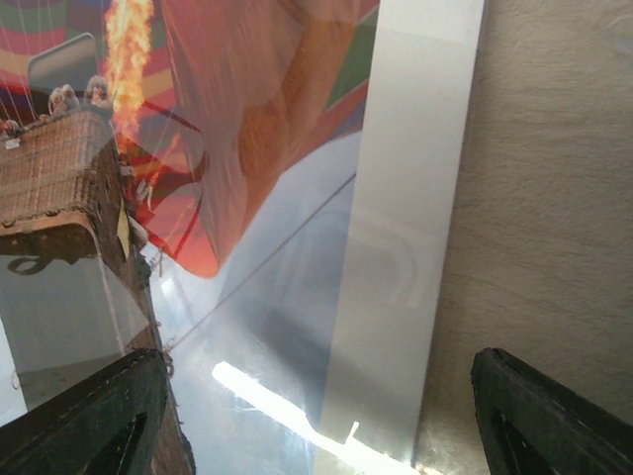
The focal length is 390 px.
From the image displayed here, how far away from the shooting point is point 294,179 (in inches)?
4.68

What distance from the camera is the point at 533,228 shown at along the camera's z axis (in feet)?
0.304

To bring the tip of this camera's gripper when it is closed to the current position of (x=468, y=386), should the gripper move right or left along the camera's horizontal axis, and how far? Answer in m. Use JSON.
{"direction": "right", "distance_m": 0.038}

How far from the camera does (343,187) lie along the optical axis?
112 mm

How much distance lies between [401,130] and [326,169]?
2.4 centimetres

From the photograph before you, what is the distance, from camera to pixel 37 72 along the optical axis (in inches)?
6.35

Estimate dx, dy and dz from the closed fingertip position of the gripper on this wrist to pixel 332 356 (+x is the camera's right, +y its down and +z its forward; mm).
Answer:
(4, 2, 18)

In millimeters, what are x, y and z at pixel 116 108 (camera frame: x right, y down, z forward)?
(-76, -48, 146)

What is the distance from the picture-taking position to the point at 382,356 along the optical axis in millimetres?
108

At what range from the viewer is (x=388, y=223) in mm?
107

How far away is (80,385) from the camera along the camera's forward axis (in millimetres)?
74

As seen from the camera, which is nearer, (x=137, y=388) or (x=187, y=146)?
(x=137, y=388)

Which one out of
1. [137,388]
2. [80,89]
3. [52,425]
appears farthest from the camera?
[80,89]

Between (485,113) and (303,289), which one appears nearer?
(485,113)

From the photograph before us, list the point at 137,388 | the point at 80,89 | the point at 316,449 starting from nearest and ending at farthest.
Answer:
the point at 137,388 < the point at 316,449 < the point at 80,89

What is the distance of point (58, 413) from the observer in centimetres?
6.5

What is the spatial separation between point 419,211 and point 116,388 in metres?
0.082

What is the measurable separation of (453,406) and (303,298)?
0.165 feet

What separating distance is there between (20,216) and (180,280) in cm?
8.8

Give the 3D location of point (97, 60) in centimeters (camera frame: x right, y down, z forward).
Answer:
(-8.5, -6.8, 14.8)

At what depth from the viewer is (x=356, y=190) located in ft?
0.363

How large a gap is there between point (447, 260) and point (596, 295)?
0.034m

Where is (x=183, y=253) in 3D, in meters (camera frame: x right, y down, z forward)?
(-0.047, 0.006, 0.136)

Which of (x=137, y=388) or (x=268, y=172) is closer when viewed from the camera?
(x=137, y=388)

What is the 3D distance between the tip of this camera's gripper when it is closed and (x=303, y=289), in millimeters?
28

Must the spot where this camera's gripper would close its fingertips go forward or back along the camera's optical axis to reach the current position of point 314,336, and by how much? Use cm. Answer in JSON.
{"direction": "forward", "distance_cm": 2.1}

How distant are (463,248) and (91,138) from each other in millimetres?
142
